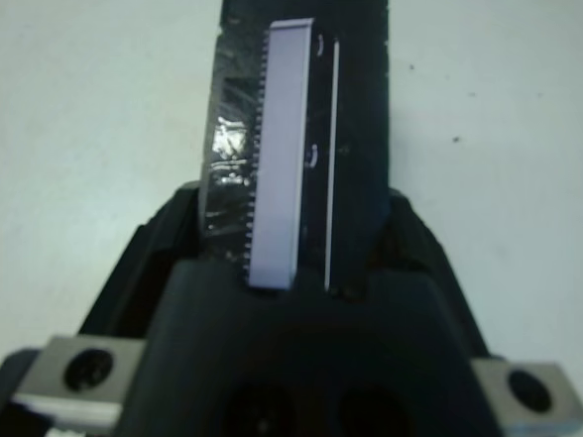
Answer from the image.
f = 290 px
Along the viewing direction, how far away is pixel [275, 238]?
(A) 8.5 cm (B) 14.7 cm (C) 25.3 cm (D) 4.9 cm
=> A
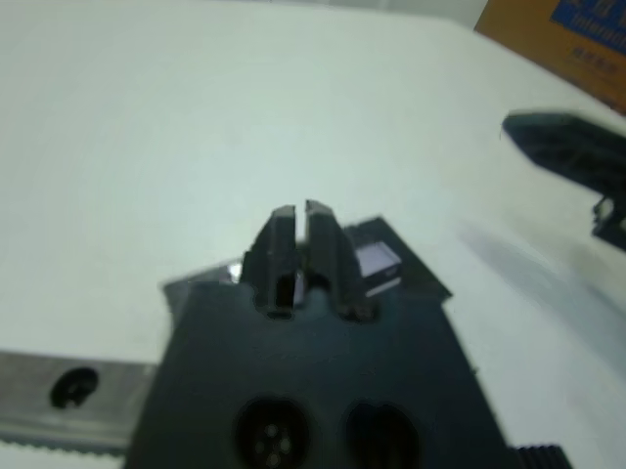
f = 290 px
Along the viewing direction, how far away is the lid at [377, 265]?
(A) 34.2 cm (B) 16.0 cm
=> B
